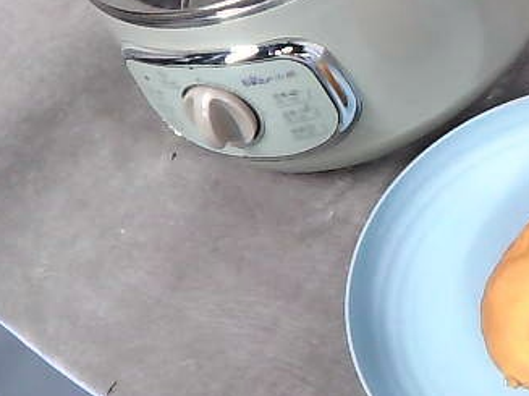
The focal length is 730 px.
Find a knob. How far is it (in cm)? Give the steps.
Location: (220, 115)
Opposite edges: (203, 85), (241, 147)
Apparent size = √((241 - 203)² + (147 - 85)²) = 73 px
Real size ≈ 3.7 cm
Distance = focal length × real size / apparent size = 730 × 3.7 / 73 = 37.0 cm
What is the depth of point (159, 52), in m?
0.338
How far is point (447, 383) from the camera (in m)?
0.335
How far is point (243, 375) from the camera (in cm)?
38.9
